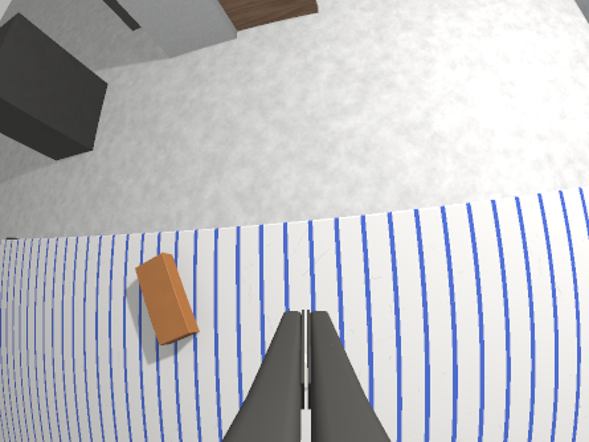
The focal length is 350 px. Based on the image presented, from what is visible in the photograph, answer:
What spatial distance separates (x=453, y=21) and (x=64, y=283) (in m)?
1.63

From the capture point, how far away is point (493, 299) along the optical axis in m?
0.30

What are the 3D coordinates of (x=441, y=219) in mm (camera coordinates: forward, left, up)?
(337, -151, 0)

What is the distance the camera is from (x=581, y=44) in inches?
41.07

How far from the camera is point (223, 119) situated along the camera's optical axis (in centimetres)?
144.4

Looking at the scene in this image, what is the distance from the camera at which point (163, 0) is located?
1234 millimetres

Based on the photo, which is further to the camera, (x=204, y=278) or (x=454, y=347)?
(x=204, y=278)

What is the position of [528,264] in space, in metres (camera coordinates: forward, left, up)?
(0.301, -0.239, -0.050)

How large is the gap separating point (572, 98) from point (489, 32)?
0.46 meters

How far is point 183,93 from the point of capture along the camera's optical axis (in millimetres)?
1549

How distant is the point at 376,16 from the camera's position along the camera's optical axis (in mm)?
1349

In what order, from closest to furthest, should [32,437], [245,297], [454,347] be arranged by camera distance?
[454,347] < [245,297] < [32,437]

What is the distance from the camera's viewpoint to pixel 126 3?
1.21 m

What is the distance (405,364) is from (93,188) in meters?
1.74

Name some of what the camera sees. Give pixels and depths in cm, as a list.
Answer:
- box (166, 299): 38.0 cm

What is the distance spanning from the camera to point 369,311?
339 millimetres

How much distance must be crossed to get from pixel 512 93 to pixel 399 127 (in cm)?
50.1

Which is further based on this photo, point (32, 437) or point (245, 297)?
point (32, 437)
